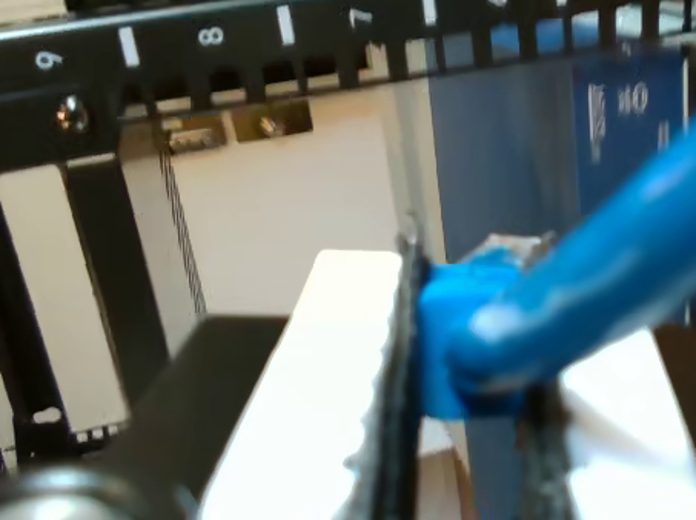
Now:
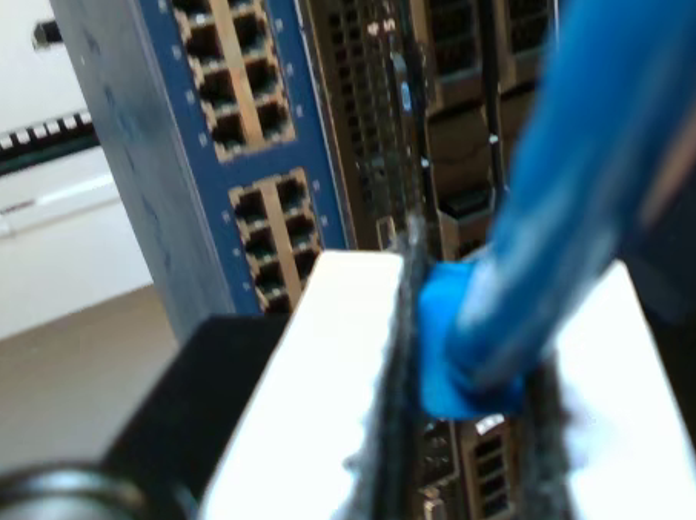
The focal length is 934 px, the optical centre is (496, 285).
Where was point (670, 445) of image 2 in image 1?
on the gripper
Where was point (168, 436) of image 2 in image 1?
on the gripper
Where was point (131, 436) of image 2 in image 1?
on the gripper
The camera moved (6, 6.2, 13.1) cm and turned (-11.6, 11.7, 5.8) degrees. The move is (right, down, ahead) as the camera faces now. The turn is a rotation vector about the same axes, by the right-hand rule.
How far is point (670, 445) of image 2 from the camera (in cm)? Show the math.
In image 1: it moves with the camera, so can't triangulate
Estimated depth ≈ 7.4 cm
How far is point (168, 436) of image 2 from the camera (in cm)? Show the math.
In image 1: it moves with the camera, so can't triangulate
Estimated depth ≈ 7.5 cm
